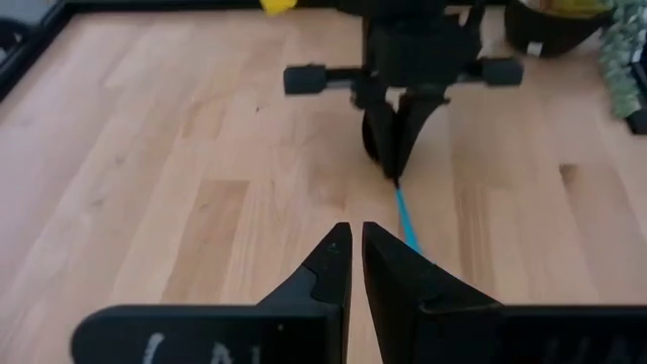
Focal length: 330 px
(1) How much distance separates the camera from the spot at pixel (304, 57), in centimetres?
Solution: 39.5 cm
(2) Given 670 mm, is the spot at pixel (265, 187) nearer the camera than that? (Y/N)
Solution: Y
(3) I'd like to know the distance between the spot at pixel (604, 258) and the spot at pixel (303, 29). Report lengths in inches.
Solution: 15.5 in
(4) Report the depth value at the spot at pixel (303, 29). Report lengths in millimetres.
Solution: 423 mm
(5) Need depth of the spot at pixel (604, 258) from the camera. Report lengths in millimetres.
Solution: 243 mm
